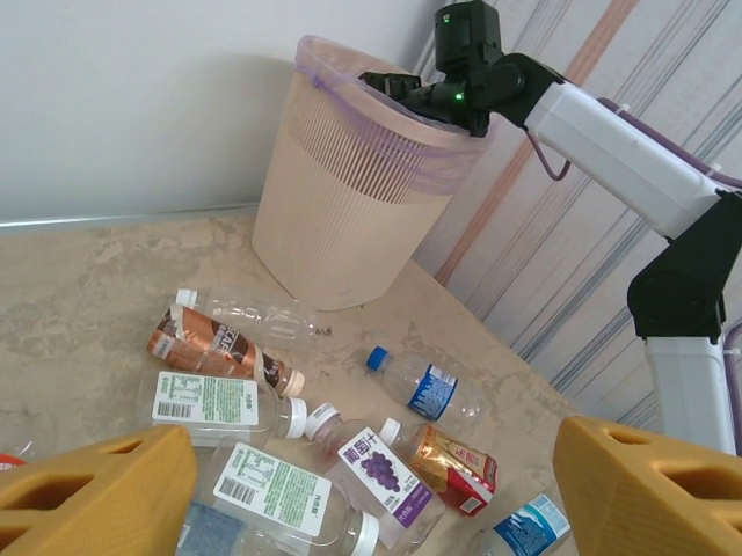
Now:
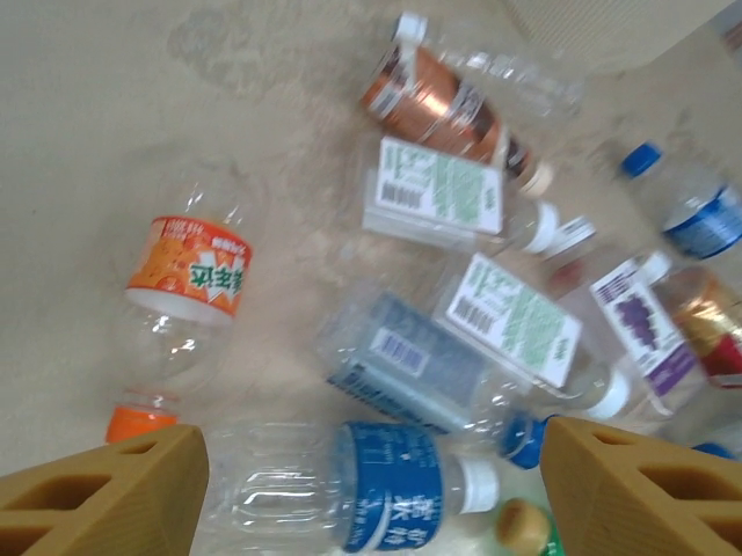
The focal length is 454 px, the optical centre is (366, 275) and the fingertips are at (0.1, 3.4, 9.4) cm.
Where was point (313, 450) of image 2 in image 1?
out of view
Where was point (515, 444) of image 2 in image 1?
out of view
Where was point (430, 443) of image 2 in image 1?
out of view
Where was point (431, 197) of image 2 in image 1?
[201, 407]
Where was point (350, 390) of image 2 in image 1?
out of view
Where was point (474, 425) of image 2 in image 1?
out of view
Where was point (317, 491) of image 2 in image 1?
out of view
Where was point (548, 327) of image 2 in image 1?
[304, 489]
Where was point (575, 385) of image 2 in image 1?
[331, 532]
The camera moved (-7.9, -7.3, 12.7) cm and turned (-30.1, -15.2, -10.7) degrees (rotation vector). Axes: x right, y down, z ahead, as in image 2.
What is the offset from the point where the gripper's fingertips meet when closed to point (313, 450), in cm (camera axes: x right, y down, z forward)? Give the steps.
Match in image 1: out of view, so can't triangulate
Depth by eye ≈ 22.6 cm
Right of the camera = (x - centre x) * depth / focal length = (313 - 366) * 22.6 / 454 = -2.6 cm
Down from the camera = (y - centre y) * depth / focal length = (450 - 275) * 22.6 / 454 = 8.7 cm
From the fingertips = (right, down, depth) - fingertips = (-2.6, 8.7, 22.6) - (0.1, 3.4, 9.4) = (-2.7, 5.3, 13.2) cm
If I closed now, would that point be between the fingertips? no
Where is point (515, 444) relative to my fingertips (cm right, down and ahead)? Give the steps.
Match in image 1: out of view, so can't triangulate
Depth by eye ≈ 27.9 cm
Right of the camera = (x - centre x) * depth / focal length = (515 - 366) * 27.9 / 454 = 9.2 cm
Down from the camera = (y - centre y) * depth / focal length = (444 - 275) * 27.9 / 454 = 10.4 cm
From the fingertips = (right, down, depth) - fingertips = (9.2, 10.4, 27.9) - (0.1, 3.4, 9.4) = (9.1, 7.0, 18.5) cm
If I closed now, would that point be between the fingertips? no
